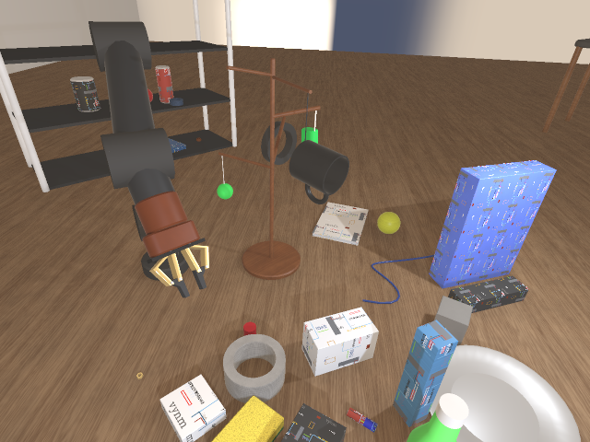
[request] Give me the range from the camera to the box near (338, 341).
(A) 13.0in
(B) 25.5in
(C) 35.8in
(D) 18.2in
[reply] B
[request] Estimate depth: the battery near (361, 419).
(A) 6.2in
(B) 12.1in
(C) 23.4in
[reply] C
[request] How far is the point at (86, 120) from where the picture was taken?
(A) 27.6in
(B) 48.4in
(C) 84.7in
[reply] B
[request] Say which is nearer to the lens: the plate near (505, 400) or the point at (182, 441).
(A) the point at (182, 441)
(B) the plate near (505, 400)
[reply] A
